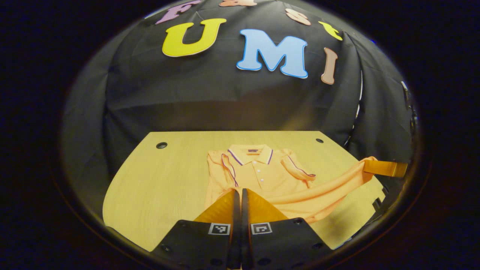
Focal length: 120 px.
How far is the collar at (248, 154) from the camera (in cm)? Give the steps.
Actual size: about 15.9 cm
Edges: (232, 155), (272, 154)
Size in the image = sqrt((272 - 232)^2 + (155 - 154)^2) = 40 px
Depth = focal length * actual size / size in the image = 120 * 15.9 / 40 = 47.7 cm
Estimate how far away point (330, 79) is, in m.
0.537
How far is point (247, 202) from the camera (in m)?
0.107
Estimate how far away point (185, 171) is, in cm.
35.8
